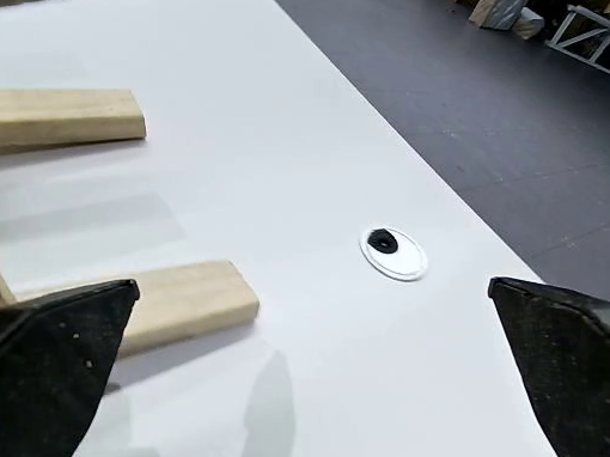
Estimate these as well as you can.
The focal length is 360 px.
(1) Of the two, the spot at (x=531, y=318) and the spot at (x=297, y=360), which is closest to the camera?
Solution: The spot at (x=531, y=318)
(2) What's farther from the viewpoint: the spot at (x=475, y=395) or the grommet seen at (x=394, y=253)?
Solution: The grommet seen at (x=394, y=253)
(3) How far does the spot at (x=244, y=412) lie from the point of view of this shot?
Solution: 17.1 centimetres
(4) Find the depth of the spot at (x=341, y=263).
Solution: 26.8 centimetres
